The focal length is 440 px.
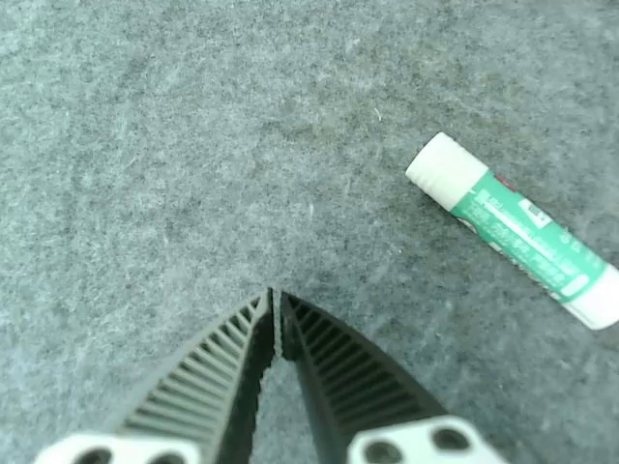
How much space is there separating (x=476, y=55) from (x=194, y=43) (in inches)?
4.54

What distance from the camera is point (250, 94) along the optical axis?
0.573ft

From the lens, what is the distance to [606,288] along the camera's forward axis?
0.135m

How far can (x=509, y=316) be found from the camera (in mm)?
151

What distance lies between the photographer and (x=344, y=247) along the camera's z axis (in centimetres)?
15.8

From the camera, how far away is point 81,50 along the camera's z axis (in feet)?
0.590

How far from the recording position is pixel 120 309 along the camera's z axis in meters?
0.152

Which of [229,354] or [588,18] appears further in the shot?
[588,18]

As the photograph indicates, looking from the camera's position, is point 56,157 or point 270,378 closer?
point 270,378

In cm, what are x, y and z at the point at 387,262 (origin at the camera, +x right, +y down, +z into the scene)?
(2.8, 1.1, 15.6)

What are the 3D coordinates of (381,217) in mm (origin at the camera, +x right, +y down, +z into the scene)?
(27, -5, 161)

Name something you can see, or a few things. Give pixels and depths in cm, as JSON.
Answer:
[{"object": "bench", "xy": [144, 116], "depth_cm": 17.2}]

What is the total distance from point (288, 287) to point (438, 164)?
0.067 m

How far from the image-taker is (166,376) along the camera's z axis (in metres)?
0.089

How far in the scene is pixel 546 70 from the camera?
177 millimetres

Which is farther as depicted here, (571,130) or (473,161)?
(571,130)

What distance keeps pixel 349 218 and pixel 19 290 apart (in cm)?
11.9

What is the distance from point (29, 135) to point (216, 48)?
0.080m
